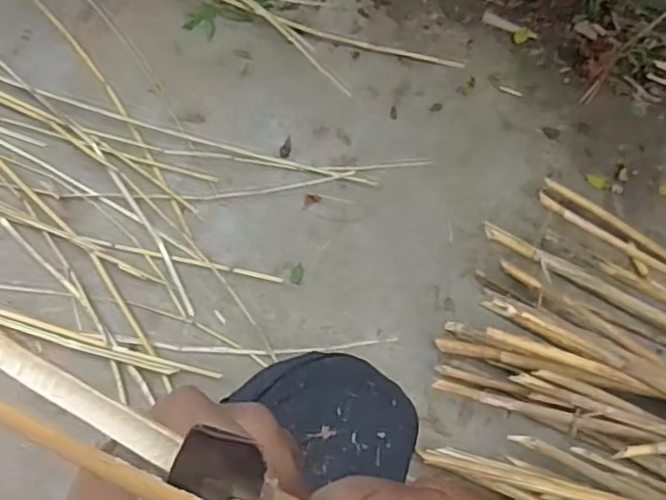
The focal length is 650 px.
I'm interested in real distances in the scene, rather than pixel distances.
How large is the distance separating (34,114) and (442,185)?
2.243ft

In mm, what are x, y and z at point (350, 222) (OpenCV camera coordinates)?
(26, -43, 1032)

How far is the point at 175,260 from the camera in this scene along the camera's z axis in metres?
0.951

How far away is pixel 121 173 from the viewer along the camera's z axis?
39.12 inches

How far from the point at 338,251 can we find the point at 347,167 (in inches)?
6.02

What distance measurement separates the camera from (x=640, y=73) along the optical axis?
50.05 inches

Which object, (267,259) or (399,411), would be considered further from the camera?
(267,259)

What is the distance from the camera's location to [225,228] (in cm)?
99.9

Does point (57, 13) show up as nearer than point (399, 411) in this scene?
No

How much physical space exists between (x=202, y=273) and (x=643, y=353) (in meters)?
0.646

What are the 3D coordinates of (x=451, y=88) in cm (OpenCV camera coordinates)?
(21.1, -29.0, 119.0)

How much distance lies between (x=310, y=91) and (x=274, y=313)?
427 millimetres

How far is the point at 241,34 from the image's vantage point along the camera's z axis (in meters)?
1.190

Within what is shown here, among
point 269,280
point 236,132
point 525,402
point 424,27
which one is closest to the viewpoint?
point 525,402

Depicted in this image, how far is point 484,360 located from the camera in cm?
93.3

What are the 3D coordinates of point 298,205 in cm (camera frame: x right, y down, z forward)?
(-5.7, -7.0, 102.9)

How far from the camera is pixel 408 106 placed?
3.803 feet

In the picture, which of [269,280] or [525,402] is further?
[269,280]

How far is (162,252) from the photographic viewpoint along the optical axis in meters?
0.951

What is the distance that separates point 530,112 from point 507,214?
22.0cm

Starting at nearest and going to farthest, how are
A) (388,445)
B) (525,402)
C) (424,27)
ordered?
(388,445) → (525,402) → (424,27)

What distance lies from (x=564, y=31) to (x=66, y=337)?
1.066m

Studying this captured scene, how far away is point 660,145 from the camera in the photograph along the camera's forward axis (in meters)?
1.207
